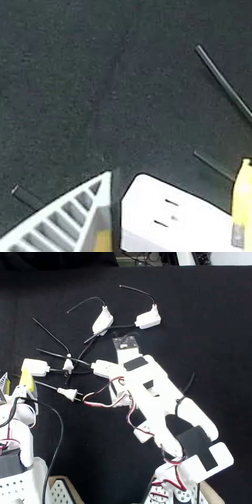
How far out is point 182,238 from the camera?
22.5 cm

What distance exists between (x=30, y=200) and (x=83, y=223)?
147 millimetres

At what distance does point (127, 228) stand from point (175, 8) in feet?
0.59

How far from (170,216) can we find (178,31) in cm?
14.9

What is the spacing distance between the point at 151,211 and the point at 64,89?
0.322 ft

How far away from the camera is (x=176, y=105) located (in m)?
0.30

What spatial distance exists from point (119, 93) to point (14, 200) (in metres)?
0.09

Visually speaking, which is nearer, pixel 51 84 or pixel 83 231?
pixel 83 231

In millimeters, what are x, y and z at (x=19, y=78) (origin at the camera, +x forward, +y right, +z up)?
(300, -59, 26)

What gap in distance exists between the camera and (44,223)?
103 mm

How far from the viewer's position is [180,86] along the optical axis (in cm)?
30.9

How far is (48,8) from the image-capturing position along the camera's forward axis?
343 millimetres

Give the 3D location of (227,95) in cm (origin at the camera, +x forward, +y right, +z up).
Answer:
(30.8, 5.8, 1.7)

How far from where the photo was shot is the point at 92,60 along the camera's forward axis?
1.038 ft

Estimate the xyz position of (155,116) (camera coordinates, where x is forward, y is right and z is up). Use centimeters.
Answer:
(29.2, 1.6, 0.5)

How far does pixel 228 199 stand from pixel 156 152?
0.04 metres

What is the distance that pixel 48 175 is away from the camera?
261 millimetres

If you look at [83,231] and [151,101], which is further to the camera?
[151,101]

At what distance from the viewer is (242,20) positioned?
0.36 metres

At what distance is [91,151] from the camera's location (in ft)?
0.90
